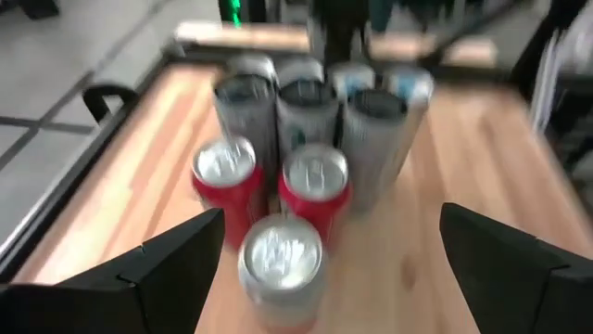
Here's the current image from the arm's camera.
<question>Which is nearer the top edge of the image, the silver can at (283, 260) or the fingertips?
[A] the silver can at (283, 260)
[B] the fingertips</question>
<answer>[B] the fingertips</answer>
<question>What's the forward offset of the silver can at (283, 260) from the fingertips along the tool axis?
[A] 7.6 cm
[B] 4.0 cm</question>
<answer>[A] 7.6 cm</answer>
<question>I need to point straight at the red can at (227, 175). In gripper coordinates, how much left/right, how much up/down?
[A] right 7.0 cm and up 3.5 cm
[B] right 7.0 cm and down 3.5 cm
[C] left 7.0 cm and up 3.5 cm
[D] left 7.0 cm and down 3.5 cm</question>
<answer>[D] left 7.0 cm and down 3.5 cm</answer>
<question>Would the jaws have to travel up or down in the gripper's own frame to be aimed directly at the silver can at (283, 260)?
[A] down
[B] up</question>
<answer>[A] down</answer>
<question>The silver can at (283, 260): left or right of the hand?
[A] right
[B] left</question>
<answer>[B] left</answer>
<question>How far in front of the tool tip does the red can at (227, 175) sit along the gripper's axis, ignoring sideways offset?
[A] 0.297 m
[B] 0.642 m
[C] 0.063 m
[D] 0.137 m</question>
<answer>[D] 0.137 m</answer>
